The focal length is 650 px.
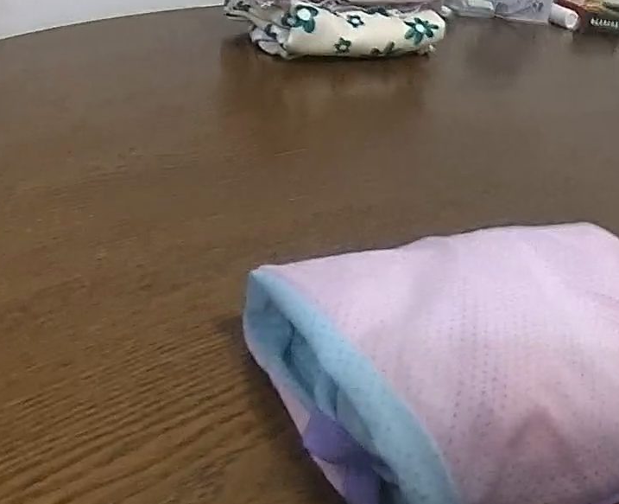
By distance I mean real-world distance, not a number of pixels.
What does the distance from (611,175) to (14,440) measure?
14.87 inches

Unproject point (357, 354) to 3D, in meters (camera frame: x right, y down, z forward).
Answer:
(0.012, 0.025, 0.158)

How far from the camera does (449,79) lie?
1.700ft

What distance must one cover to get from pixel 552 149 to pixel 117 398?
13.18 inches

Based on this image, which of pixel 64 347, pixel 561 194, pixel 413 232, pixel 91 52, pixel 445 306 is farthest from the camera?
pixel 91 52

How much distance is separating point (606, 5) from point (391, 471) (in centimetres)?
98.5

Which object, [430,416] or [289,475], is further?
[289,475]

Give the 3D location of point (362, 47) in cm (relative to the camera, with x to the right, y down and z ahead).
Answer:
(3.7, -16.9, 51.3)

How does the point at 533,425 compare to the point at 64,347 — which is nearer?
the point at 533,425

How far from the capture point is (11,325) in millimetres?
228

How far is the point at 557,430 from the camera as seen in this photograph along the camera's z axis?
15.5 centimetres

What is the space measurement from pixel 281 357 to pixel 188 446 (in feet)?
0.130

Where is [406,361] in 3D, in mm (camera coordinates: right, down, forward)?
(24, 28, 160)

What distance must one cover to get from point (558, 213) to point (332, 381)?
0.222 metres

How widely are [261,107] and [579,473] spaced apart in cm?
32.1

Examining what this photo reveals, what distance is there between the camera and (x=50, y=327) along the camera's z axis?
0.228 meters

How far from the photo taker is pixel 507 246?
0.687 feet

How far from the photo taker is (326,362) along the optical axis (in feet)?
0.524

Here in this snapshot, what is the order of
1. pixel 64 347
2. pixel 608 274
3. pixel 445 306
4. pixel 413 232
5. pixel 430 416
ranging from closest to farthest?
1. pixel 430 416
2. pixel 445 306
3. pixel 608 274
4. pixel 64 347
5. pixel 413 232

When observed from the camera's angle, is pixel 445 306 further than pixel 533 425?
Yes

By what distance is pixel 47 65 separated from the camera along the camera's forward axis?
0.490 meters

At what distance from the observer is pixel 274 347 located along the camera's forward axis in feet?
0.655

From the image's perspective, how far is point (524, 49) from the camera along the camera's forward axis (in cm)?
65.6
